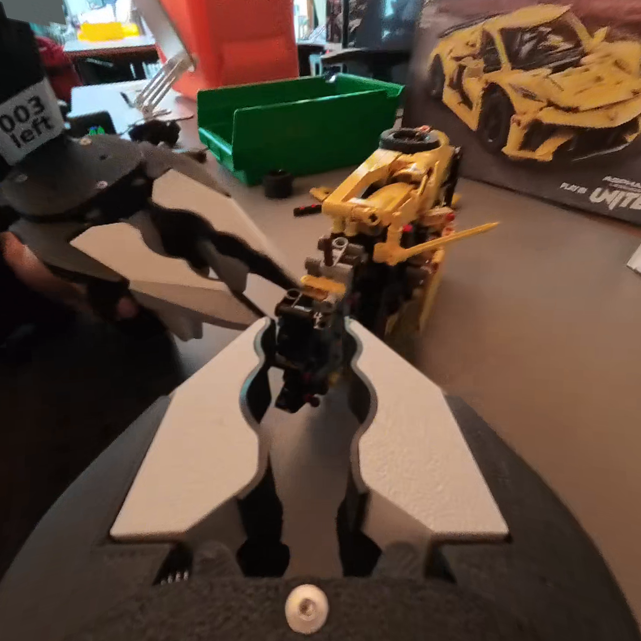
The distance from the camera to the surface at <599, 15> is 41.7 centimetres.
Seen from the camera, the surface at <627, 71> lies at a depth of 41.1 centimetres.
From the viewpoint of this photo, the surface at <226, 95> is 68.4 centimetres away.
